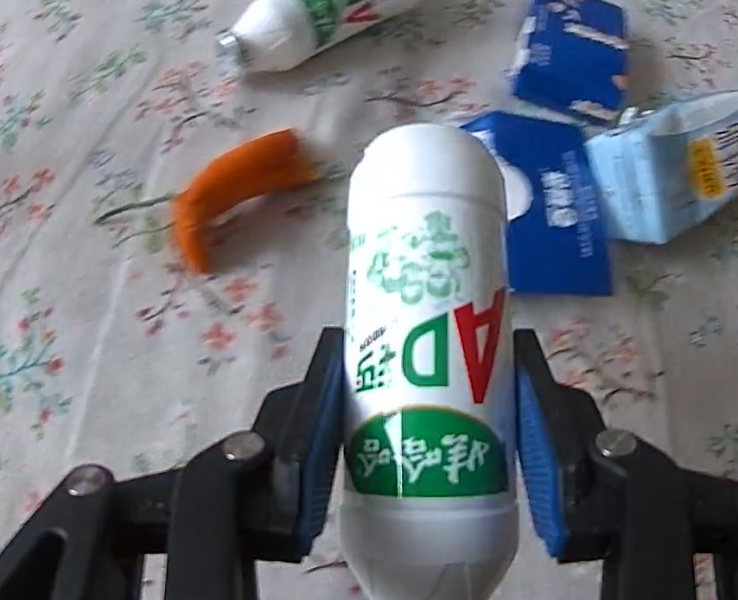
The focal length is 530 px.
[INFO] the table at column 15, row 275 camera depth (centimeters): 18.9
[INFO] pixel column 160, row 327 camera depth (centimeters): 19.0
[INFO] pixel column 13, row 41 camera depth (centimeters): 23.6
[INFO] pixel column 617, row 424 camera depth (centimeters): 19.5
